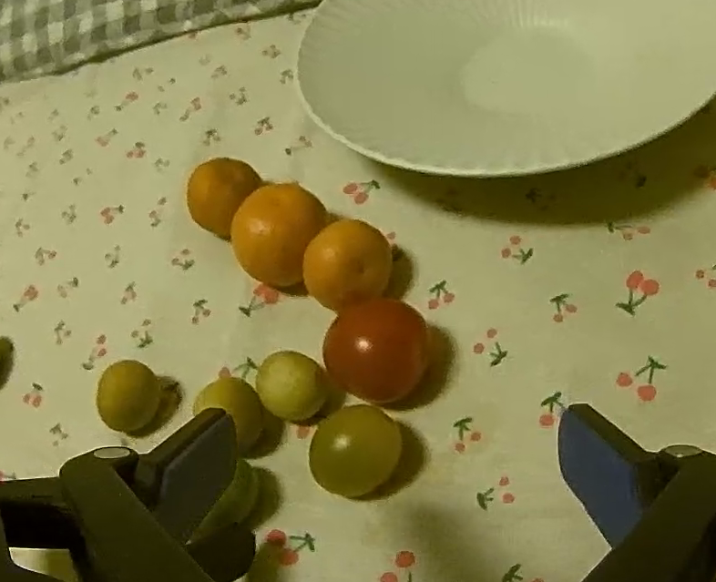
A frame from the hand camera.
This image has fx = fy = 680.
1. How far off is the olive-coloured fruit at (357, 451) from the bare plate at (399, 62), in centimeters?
20.3 cm
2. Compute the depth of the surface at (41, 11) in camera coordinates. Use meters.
0.471 m
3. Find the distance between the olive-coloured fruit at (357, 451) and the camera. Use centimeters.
21.4 cm
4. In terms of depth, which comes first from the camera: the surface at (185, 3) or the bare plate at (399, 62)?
The bare plate at (399, 62)
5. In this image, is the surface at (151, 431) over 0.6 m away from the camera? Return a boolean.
False
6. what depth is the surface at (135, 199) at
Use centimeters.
35.9 cm
